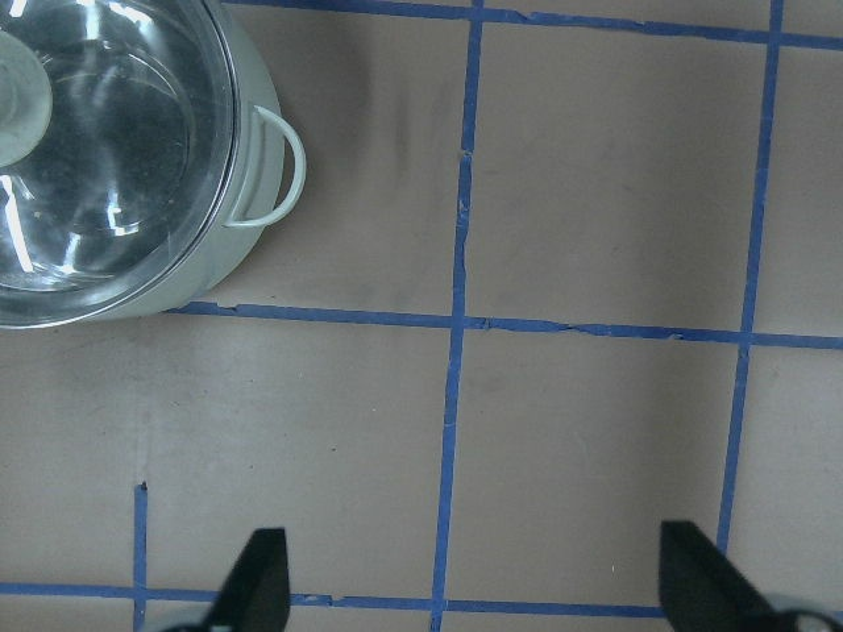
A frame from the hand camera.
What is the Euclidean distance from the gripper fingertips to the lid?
about 387 mm
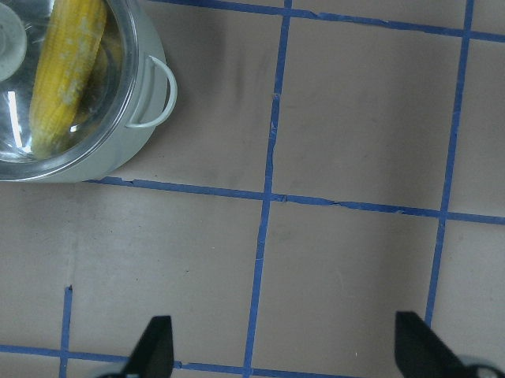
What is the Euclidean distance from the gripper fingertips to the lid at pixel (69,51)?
about 356 mm
